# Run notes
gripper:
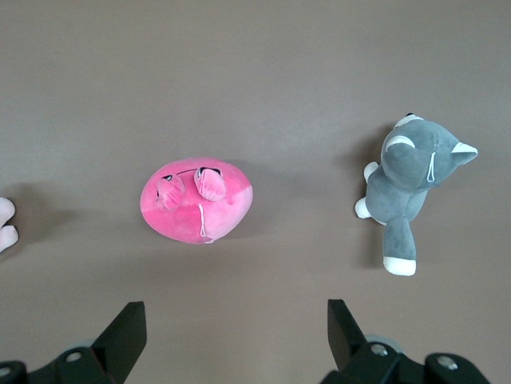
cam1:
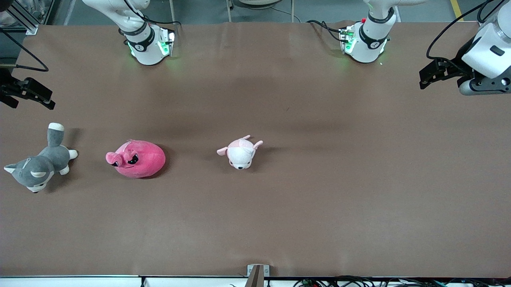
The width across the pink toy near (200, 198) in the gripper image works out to 18 cm.
